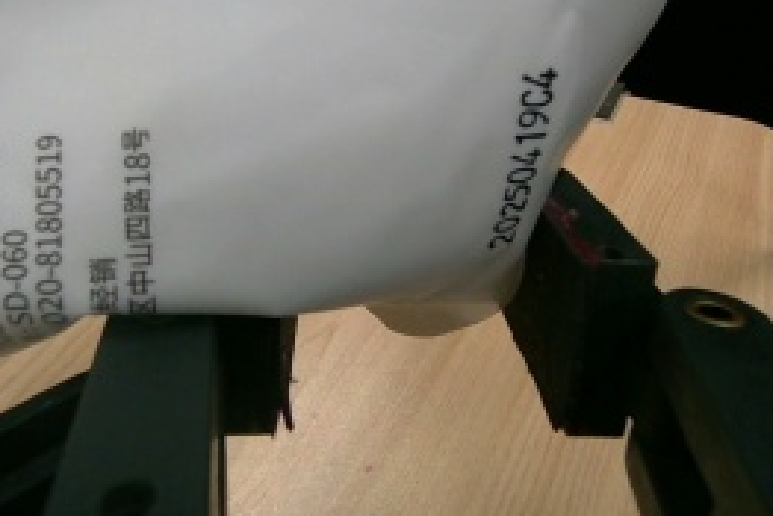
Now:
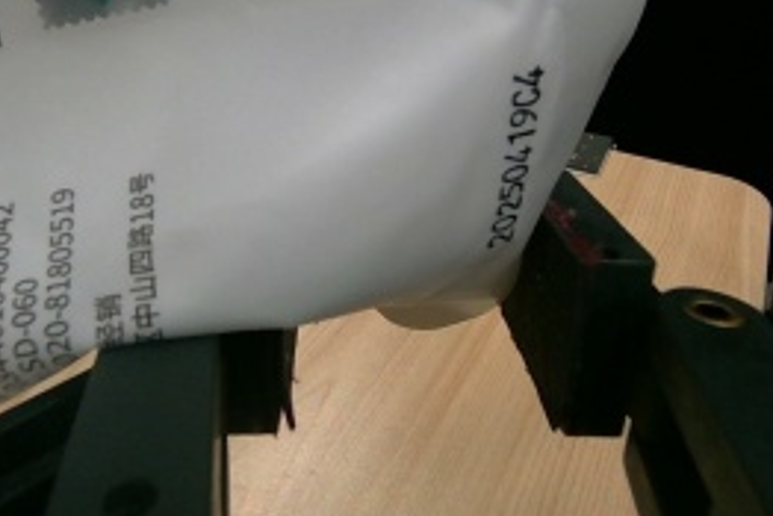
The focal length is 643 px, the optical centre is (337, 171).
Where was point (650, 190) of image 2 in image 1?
[665, 133]
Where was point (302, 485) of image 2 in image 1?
[303, 427]
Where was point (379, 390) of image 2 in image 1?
[383, 334]
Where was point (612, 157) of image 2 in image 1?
[624, 103]
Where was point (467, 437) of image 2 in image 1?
[474, 379]
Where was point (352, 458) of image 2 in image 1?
[355, 401]
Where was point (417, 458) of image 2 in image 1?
[422, 400]
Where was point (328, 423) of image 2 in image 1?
[331, 366]
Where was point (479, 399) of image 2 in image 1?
[486, 342]
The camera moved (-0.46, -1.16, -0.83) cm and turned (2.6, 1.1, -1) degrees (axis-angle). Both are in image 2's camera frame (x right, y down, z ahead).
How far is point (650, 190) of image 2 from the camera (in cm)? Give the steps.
Match in image 1: (665, 133)
Lens distortion: small
With the camera's turn undone = (665, 133) rotated by (-2.6, -1.1, 1) degrees = (649, 168)
Disparity in y = 168 - 190 = -22 px
Pixels from centre = 168 - 171 = -3 px
Depth = (focal length × move down - pixels from centre × move ahead) / disparity = (643 × (-1.16) - (-3) × (-0.83)) / (-22) = (-745.88 - 2.49) / (-22) = -748.37 / (-22) = 34.0 cm
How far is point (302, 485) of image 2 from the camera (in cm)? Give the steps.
Match in image 1: (303, 427)
Lens distortion: small
With the camera's turn undone = (303, 427) rotated by (-2.6, -1.1, 1) degrees = (285, 461)
Disparity in y = 461 - 485 = -24 px
Pixels from centre = 461 - 171 = 290 px
Depth = (focal length × move down - pixels from centre × move ahead) / disparity = (643 × (-1.16) - 290 × (-0.83)) / (-24) = (-745.88 - (-240.7)) / (-24) = -505.18 / (-24) = 21.0 cm
